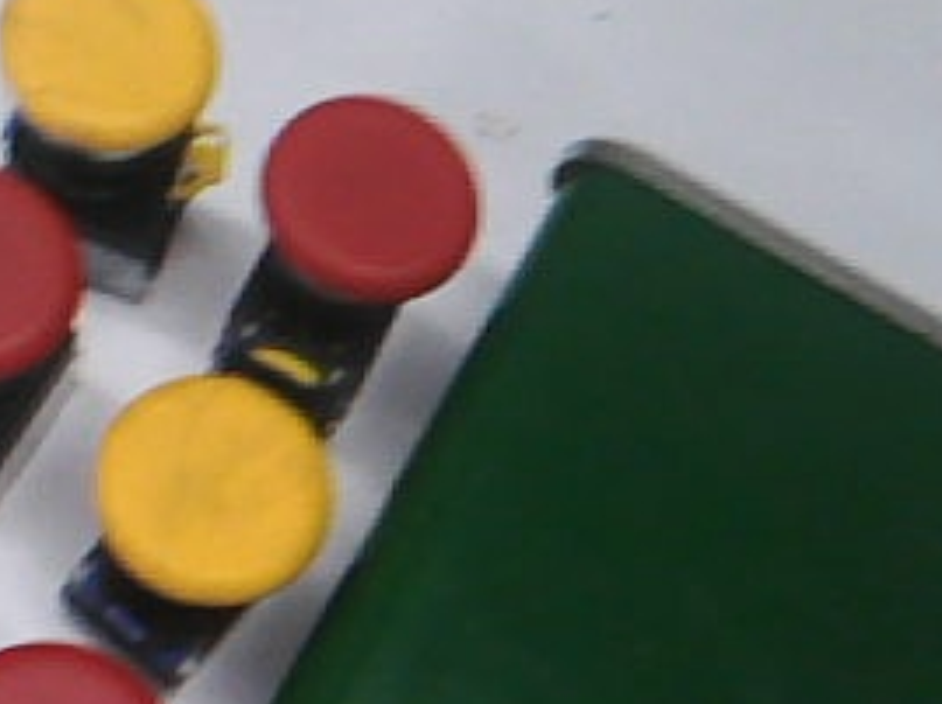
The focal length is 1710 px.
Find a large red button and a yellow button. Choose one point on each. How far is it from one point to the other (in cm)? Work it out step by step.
Large red button: at (369, 190), depth ≈ 28.9 cm
Yellow button: at (215, 481), depth ≈ 26.9 cm
Gap across the image ≈ 5.5 cm
Depth gap = 28.9 - 26.9 = 2.0 cm
Straight-line distance = √(gap across the image² + depth gap²) = √(5.5² + 2.0²) = 5.9 cm
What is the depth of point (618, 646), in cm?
27.9
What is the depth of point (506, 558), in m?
0.281
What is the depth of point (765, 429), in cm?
29.4
